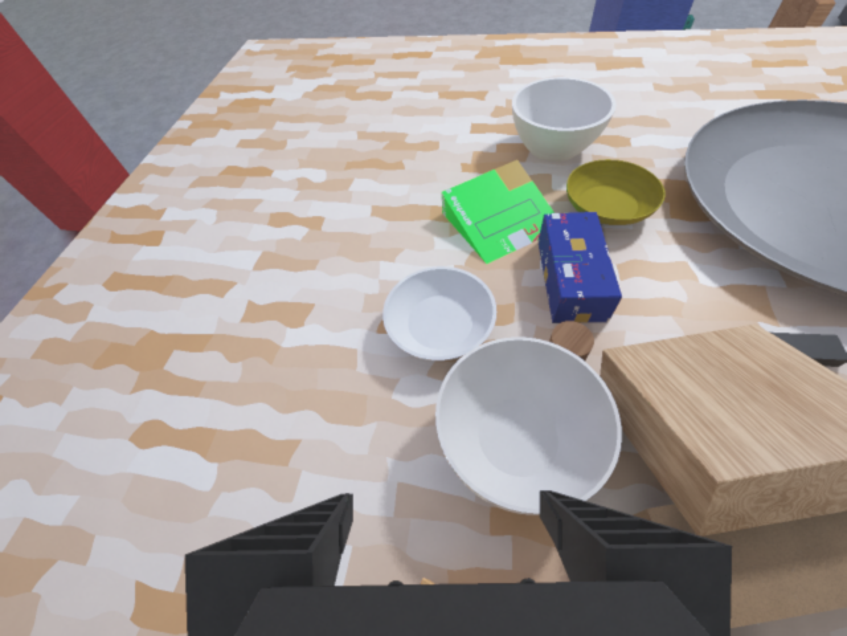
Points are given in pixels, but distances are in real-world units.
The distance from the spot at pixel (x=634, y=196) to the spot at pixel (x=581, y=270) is 5.6 inches.
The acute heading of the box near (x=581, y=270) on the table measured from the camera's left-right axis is 88 deg.
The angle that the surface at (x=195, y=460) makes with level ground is 0 deg.
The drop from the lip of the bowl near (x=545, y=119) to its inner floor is 1.8 inches.
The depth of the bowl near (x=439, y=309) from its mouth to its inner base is 0.6 inches.
